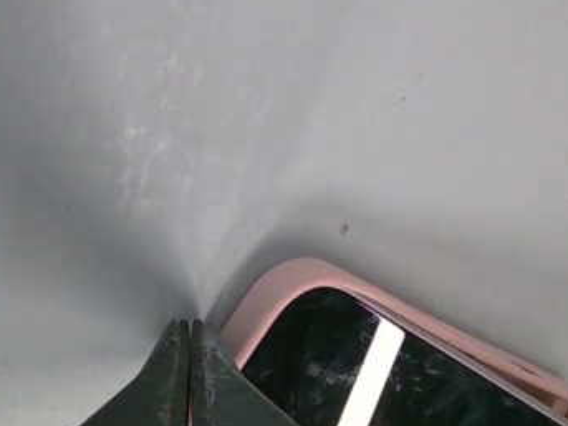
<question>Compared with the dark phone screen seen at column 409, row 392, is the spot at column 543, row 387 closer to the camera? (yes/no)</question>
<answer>No</answer>
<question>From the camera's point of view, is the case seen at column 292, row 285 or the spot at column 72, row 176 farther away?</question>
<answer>The case seen at column 292, row 285</answer>
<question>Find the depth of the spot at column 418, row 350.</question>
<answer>16 cm</answer>
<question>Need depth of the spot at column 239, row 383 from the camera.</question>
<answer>10 cm</answer>
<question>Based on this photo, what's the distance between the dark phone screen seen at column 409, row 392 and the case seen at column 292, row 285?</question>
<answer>4 cm</answer>
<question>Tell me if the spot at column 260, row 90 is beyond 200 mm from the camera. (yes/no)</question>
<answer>No</answer>
